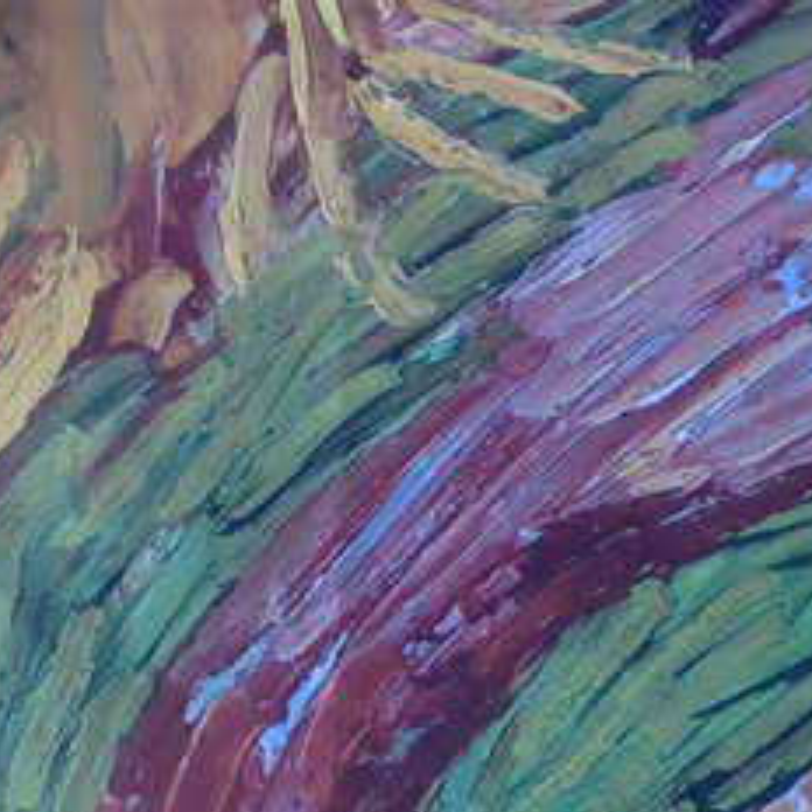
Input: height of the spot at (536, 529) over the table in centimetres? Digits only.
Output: 0.0
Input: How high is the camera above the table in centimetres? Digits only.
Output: 41.2
